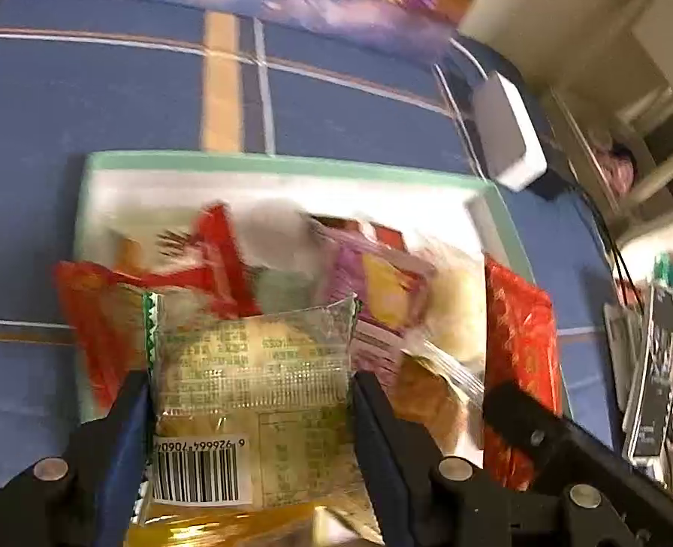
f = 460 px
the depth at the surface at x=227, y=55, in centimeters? ~32.7 cm
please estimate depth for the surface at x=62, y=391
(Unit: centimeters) ~17.7 cm
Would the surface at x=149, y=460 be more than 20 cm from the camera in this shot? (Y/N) N
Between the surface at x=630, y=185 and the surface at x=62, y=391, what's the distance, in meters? ~0.780 m
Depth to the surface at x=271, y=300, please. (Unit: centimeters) ~21.2 cm
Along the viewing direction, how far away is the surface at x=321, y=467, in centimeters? ~9.7 cm
